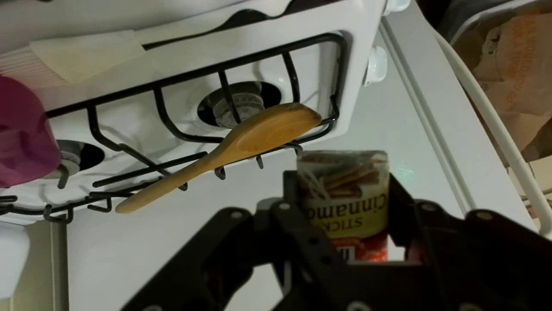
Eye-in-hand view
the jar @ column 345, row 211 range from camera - 14.1 centimetres
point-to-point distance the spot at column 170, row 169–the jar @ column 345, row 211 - 33.8 centimetres
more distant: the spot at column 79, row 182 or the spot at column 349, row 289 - the spot at column 79, row 182
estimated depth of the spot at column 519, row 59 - 77.5 centimetres
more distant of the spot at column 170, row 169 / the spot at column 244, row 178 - the spot at column 244, row 178
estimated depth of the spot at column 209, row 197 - 56.4 centimetres
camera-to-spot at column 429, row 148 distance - 51.4 centimetres
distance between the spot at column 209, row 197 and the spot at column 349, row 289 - 51.1 centimetres
